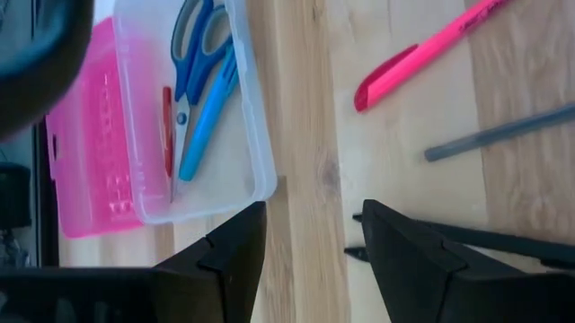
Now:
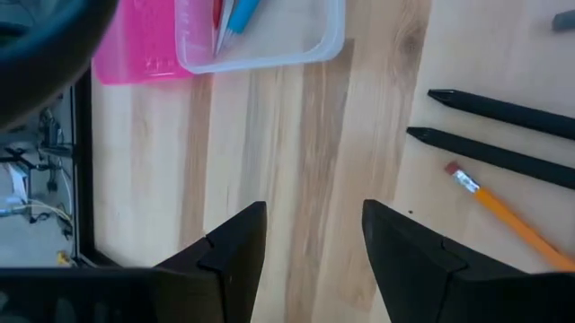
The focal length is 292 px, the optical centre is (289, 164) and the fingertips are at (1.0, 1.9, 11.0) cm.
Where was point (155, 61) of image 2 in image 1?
[119, 207]
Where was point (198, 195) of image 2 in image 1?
out of view
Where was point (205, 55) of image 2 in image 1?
[161, 202]
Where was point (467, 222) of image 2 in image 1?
out of view
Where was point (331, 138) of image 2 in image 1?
[285, 264]
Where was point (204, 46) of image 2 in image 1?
[160, 194]
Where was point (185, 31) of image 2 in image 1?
[142, 187]
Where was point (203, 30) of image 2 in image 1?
[158, 181]
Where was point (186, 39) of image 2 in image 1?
[143, 194]
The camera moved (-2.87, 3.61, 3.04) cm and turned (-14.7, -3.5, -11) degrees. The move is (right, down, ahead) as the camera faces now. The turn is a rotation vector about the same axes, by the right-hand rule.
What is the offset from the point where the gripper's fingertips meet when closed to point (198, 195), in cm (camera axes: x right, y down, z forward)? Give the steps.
Match in image 1: out of view, so can't triangulate
Estimated depth ≈ 29.3 cm
Right of the camera = (x - centre x) × depth / focal length = (198 - 289) × 29.3 / 292 = -9.1 cm
Down from the camera = (y - centre y) × depth / focal length = (195 - 164) × 29.3 / 292 = 3.1 cm
From the fingertips = (right, down, depth) - fingertips = (-9.1, 3.1, 29.3) - (1.0, 1.9, 11.0) = (-10.1, 1.2, 18.3) cm
If I closed now, would that point be between the fingertips? no
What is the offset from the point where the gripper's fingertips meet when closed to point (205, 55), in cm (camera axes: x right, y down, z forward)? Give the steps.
Match in image 1: (161, 202)
Lens distortion: small
Without the rotation = (161, 202) rotated by (14.7, 3.5, 11) degrees = (183, 104)
Parallax in y = 104 - 55 = 49 px
Pixels from centre = 104 - 164 = -60 px
Depth = (focal length × move down - pixels from centre × move ahead) / parallax = (292 × 3.61 - (-60) × 3.04) / 49 = (1054.12 - (-182.4)) / 49 = 1236.52 / 49 = 25.2 cm
Right of the camera ≈ -7.3 cm
Down from the camera ≈ -9.5 cm
From the fingertips = (right, down, depth) - fingertips = (-7.3, -9.5, 25.2) - (1.0, 1.9, 11.0) = (-8.3, -11.4, 14.2) cm
If I closed now, would that point be between the fingertips? no
